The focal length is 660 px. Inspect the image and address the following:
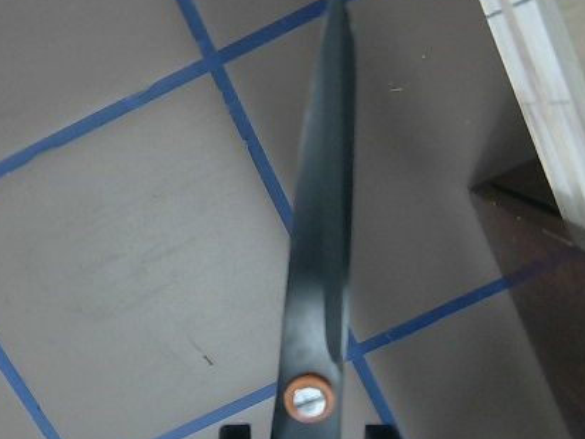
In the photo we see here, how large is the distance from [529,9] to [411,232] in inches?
8.32

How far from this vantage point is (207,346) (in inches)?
19.41

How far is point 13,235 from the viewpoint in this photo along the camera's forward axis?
46.3cm

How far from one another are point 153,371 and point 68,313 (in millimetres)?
78

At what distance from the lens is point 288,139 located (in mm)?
460

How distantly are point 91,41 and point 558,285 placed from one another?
1.084 feet

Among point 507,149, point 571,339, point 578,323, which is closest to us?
point 578,323

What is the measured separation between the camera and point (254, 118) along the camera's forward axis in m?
0.455

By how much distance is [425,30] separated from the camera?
44.9 centimetres

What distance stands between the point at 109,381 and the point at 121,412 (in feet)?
0.091

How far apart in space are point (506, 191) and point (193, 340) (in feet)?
0.810

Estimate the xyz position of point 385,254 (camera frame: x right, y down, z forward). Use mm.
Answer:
(68, 26, 485)

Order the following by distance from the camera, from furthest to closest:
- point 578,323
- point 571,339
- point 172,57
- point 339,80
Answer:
point 172,57
point 571,339
point 578,323
point 339,80

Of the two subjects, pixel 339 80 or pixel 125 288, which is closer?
pixel 339 80

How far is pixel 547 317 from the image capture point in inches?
16.97

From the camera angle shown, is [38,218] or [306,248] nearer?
[306,248]

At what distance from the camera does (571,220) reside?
352 mm

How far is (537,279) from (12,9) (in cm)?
38.1

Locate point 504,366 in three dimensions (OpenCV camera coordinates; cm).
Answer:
(16.3, 11.3, 51.3)

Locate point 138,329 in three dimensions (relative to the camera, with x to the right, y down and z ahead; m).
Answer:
(-0.116, 0.083, 0.486)

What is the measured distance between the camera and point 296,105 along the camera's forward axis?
455mm

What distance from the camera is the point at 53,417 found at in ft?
1.635

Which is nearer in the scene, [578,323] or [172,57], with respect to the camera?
[578,323]
